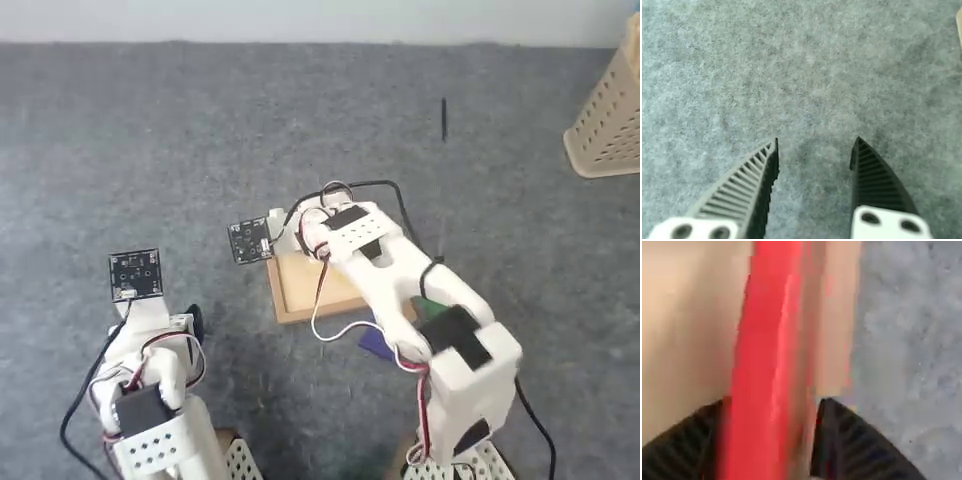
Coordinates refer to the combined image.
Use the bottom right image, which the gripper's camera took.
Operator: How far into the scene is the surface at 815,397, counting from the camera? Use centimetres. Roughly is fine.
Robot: about 13 cm
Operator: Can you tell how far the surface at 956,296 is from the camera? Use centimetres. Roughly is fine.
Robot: about 15 cm
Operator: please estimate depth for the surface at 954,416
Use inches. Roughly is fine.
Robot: about 7 in
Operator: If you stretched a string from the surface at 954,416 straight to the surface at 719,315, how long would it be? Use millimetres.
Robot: about 90 mm
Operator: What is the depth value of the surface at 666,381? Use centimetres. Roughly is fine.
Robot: about 11 cm
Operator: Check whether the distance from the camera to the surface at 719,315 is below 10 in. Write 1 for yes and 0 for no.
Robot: 1
